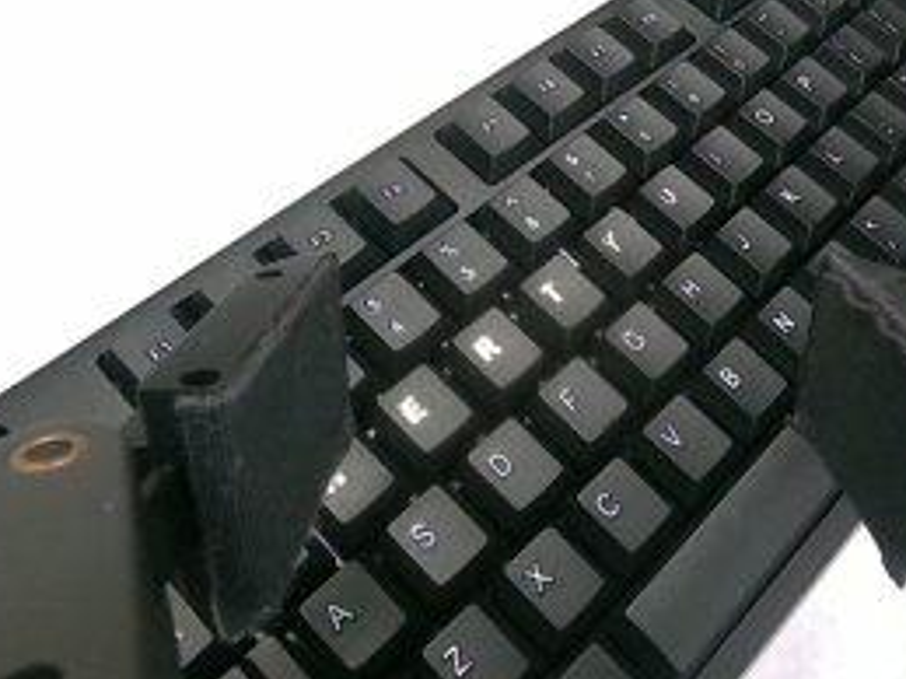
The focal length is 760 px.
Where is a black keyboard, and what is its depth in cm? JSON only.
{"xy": [897, 110], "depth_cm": 19.0}
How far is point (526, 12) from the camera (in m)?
0.219
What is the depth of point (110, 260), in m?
0.167
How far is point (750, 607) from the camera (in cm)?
13.6
